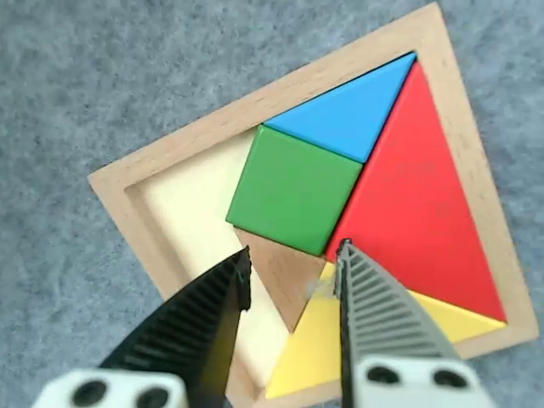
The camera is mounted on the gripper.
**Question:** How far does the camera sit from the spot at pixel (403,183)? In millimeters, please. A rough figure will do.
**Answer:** It's roughly 123 millimetres from the lens.

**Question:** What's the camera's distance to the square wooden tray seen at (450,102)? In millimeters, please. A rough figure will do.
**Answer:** About 115 millimetres from the camera.

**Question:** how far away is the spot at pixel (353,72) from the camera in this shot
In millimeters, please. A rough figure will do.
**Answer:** Approximately 115 millimetres.

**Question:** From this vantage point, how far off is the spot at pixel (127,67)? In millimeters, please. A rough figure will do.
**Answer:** I'd say 128 millimetres.

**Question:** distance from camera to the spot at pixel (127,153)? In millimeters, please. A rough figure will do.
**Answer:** 138 millimetres from the camera.

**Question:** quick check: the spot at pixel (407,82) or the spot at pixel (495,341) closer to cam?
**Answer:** That would be the spot at pixel (407,82).

